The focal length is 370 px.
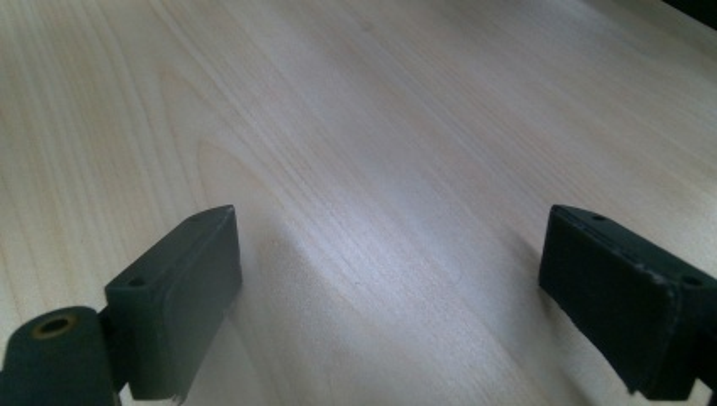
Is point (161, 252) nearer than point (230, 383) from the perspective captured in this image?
Yes

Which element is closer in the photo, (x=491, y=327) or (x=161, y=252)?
(x=161, y=252)

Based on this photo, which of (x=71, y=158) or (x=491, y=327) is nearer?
(x=491, y=327)

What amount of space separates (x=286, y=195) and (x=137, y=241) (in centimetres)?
4.5

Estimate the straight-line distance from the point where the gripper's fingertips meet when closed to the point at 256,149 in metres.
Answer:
0.050

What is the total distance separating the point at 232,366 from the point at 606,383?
92 mm

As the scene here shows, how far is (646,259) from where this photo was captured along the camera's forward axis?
0.203 feet

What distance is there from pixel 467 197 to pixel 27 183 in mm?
140

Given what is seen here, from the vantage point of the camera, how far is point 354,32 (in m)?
0.151

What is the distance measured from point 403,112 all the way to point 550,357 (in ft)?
0.285

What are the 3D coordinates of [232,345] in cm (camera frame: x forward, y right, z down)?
(9.4, -3.2, 3.7)

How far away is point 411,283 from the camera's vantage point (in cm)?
10.1

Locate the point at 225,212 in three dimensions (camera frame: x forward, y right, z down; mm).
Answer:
(86, -31, 2)

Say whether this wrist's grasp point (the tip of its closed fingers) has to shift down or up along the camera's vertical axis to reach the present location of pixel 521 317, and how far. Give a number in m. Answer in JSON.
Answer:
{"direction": "down", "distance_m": 0.024}

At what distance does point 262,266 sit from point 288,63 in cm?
8.2

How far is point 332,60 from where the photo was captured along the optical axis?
0.470 feet

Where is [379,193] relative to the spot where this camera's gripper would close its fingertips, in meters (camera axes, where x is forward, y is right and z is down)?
(0.002, -0.002, -0.009)

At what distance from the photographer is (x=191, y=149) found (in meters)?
0.123

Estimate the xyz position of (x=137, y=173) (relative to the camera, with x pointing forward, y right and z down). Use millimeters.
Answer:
(119, -72, -9)

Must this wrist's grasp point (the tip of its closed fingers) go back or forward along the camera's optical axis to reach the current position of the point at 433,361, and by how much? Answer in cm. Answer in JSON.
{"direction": "back", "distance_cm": 2.1}

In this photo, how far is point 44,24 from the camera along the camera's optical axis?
0.155 m

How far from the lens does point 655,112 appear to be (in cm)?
12.9

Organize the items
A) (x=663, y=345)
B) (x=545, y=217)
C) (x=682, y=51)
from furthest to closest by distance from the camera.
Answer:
(x=682, y=51) → (x=545, y=217) → (x=663, y=345)

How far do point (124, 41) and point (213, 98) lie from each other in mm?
54

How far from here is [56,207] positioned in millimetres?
113

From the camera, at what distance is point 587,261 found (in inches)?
2.85

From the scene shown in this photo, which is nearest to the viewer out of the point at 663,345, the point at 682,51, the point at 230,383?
the point at 663,345
